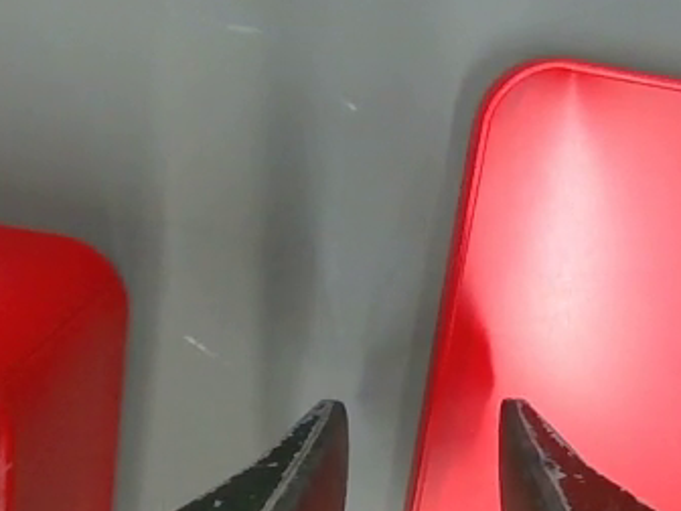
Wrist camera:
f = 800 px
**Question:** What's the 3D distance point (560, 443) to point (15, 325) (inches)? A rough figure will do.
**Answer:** about 3 in

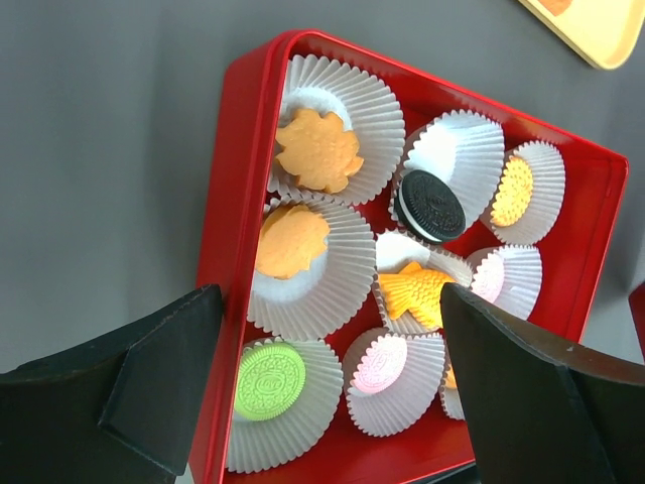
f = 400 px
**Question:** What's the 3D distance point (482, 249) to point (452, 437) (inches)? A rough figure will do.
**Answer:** about 5 in

